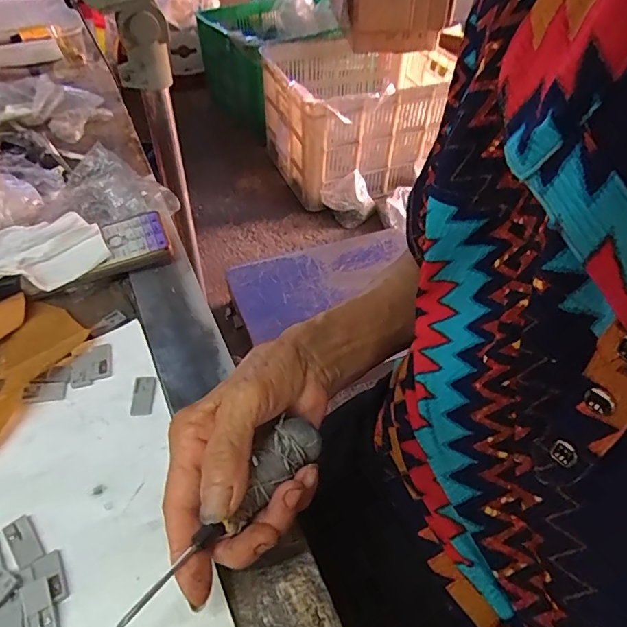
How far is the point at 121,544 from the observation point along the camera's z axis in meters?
0.271

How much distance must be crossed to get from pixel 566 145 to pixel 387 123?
4.692 ft

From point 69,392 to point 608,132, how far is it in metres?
0.345

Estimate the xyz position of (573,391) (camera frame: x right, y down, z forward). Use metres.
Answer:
(0.114, 0.034, 0.211)

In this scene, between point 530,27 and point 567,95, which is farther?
point 530,27

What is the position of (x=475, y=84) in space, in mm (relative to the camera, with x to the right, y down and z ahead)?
(76, -107, 227)

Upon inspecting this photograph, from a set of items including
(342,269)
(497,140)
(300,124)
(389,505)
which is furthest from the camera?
(300,124)

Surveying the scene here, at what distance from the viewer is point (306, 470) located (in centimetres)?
24.3

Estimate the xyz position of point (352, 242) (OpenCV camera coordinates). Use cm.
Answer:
(10.8, -19.7, 134.6)

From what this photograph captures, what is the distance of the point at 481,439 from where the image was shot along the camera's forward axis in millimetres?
260

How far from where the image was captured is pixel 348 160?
5.062 feet

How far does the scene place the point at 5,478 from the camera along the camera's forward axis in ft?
0.971

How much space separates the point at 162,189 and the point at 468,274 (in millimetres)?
306

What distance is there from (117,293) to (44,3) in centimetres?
95.8

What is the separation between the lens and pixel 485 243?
264mm

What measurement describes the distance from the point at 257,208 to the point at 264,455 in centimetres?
152.2

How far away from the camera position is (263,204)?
1.707 meters

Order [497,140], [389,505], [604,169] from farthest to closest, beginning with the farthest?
1. [389,505]
2. [497,140]
3. [604,169]

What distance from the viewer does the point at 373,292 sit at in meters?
0.356

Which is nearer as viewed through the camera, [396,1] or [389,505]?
[389,505]

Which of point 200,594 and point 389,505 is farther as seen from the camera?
point 389,505

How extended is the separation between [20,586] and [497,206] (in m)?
0.316

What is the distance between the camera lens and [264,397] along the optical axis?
23.6cm
